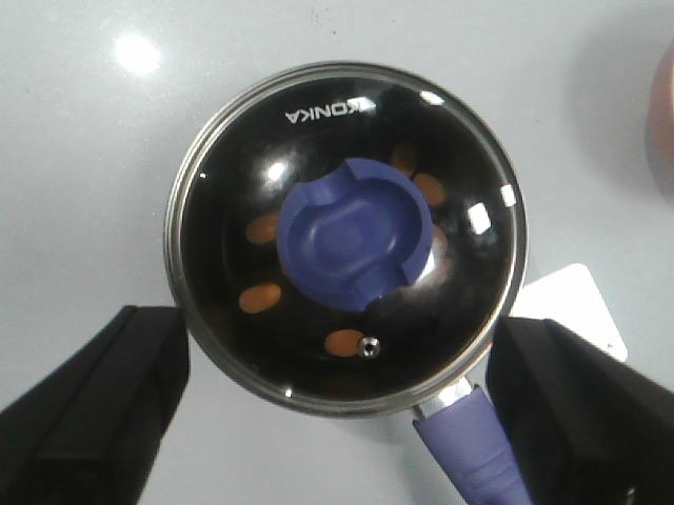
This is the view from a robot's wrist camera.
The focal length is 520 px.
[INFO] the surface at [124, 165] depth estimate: 0.335 m.
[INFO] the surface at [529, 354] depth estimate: 0.094 m.
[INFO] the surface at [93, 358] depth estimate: 0.088 m.
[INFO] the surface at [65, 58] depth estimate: 0.337 m.
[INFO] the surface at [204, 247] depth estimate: 0.248 m.
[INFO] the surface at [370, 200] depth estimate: 0.204 m.
